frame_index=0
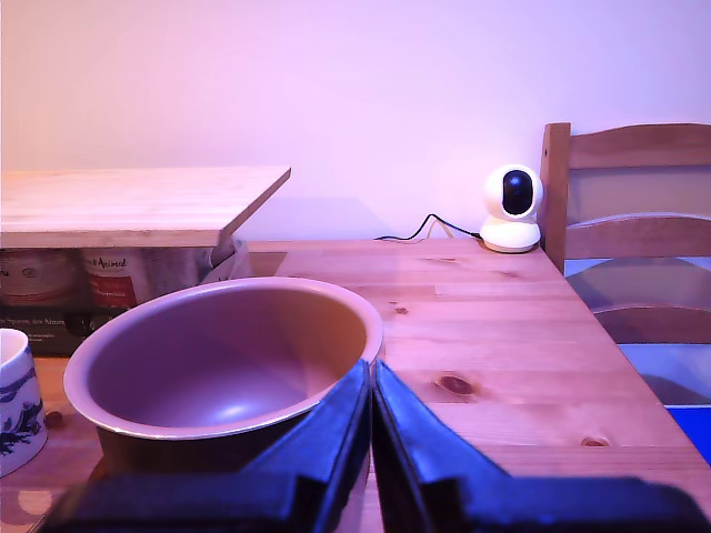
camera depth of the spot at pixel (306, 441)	8.9cm.
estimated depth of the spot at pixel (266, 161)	82.6cm.
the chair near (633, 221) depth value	80.6cm.
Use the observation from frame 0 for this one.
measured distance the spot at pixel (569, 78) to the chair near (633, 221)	24.7cm.
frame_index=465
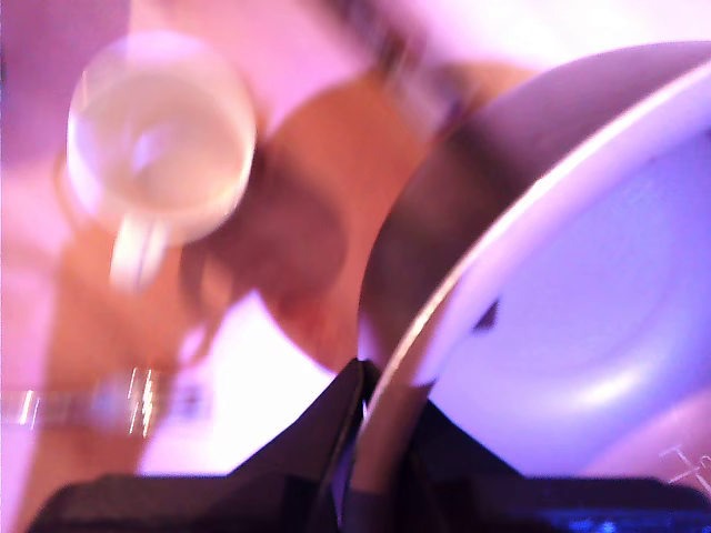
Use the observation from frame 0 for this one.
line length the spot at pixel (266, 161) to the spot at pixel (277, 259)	16.3cm.
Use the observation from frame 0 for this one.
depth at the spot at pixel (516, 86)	77.9cm.
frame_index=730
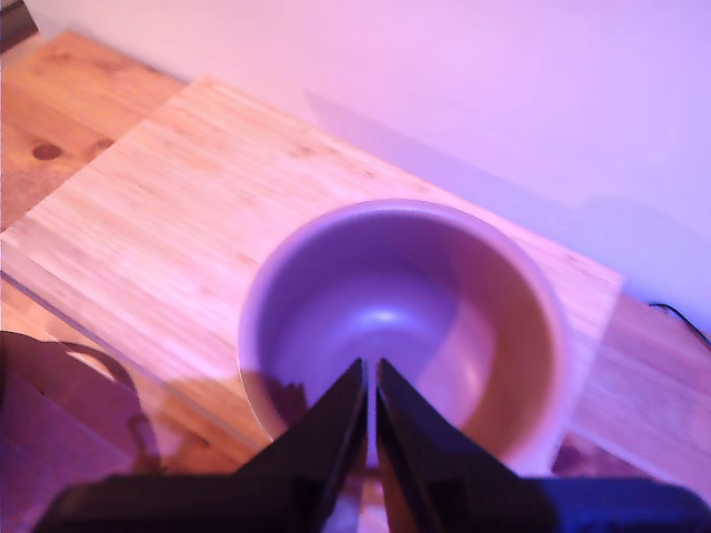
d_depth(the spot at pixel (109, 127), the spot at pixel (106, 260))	22.3cm.
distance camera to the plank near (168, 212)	44.4cm.
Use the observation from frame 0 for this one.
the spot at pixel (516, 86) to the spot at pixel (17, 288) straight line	70.3cm.
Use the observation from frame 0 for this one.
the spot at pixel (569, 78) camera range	77.3cm.
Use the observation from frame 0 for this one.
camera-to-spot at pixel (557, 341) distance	54.3cm.
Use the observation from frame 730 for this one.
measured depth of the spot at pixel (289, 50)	56.4cm.
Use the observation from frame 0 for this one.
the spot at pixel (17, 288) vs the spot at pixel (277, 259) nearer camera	The spot at pixel (17, 288).
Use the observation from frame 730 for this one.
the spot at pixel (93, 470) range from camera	45.4cm.
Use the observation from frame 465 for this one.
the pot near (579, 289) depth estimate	17.7cm.
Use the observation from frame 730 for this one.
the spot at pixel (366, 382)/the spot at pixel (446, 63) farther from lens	The spot at pixel (446, 63).
